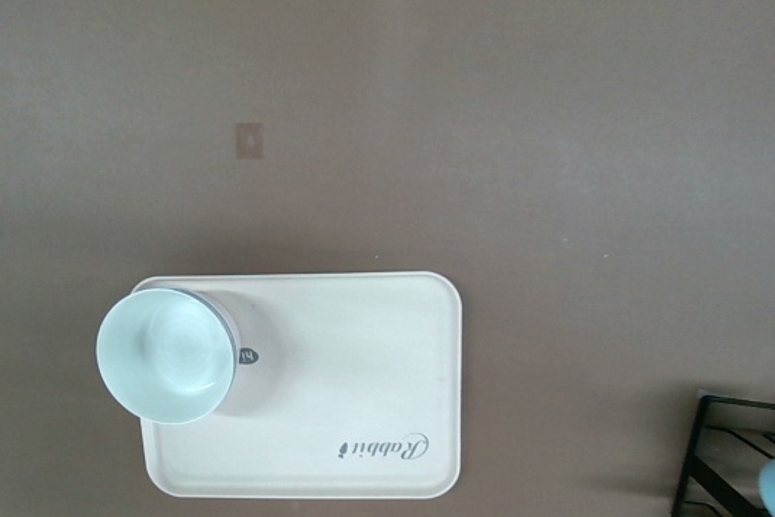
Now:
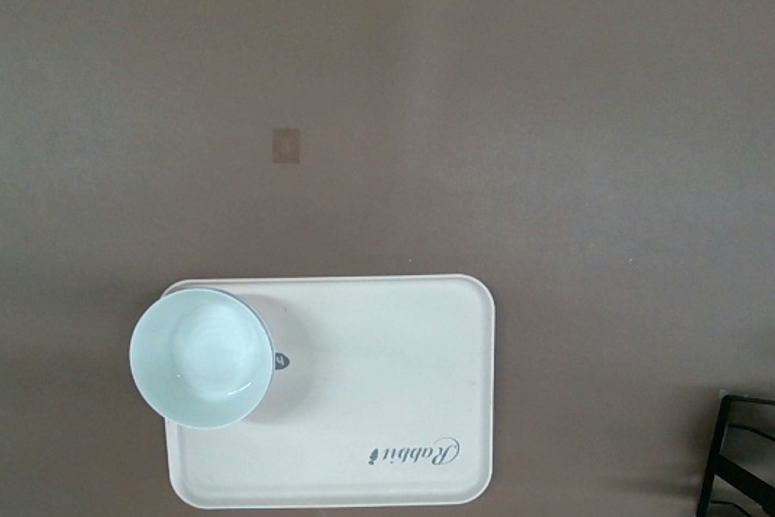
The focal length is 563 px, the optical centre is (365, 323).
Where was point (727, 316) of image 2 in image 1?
[708, 314]
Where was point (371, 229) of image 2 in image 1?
[336, 225]
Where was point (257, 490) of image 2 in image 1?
[230, 480]
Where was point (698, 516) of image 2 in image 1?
[673, 515]
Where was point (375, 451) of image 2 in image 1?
[345, 444]
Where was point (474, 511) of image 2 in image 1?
[444, 506]
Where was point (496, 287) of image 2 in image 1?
[464, 284]
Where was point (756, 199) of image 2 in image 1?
[742, 191]
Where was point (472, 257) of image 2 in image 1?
[440, 253]
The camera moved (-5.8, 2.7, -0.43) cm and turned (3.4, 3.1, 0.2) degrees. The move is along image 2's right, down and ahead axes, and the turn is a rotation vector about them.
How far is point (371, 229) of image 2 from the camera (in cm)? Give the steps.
Match in image 1: (336, 225)
Lens distortion: small
Corrected for the turn = (336, 225) rotated by (-3.4, -3.1, -0.2) degrees = (305, 259)
Disparity in x = 305 - 371 = -66 px
Pixels from centre = 305 - 365 = -60 px
Depth = (focal length * move right - pixels from centre * move ahead) / disparity = (563 * (-5.8) - (-60) * (-0.43)) / (-66) = (-3265.4 - 25.8) / (-66) = -3291.2 / (-66) = 49.9 cm
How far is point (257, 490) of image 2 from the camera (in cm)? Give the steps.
Match in image 1: (230, 480)
Lens distortion: small
Corrected for the turn = (230, 480) rotated by (-3.4, -3.1, -0.2) degrees = (195, 520)
Disparity in x = 195 - 257 = -62 px
Pixels from centre = 195 - 365 = -170 px
Depth = (focal length * move right - pixels from centre * move ahead) / disparity = (563 * (-5.8) - (-170) * (-0.43)) / (-62) = (-3265.4 - 73.1) / (-62) = -3338.5 / (-62) = 53.8 cm
